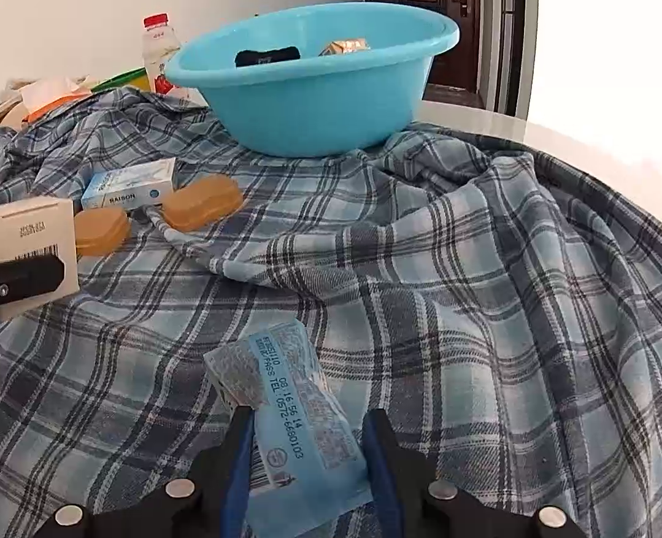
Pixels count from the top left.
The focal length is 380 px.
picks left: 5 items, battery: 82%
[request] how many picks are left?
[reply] 5 items
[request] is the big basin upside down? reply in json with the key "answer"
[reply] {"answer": "no"}
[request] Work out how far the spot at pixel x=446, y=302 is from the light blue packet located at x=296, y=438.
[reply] 125 millimetres.
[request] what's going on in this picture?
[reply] a gripper is at a light blue packet with printed text on a rumpled plaid cloth, with a blue basin, small boxes, orange-brown objects and a red-capped bottle further back.
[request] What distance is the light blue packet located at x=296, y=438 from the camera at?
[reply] 101 millimetres.
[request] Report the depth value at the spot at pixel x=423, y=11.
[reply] 369 millimetres.
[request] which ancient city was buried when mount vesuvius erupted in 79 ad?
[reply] pompeii
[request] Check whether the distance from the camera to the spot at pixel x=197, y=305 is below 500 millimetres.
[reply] Yes.
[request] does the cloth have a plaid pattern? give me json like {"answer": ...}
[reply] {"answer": "yes"}
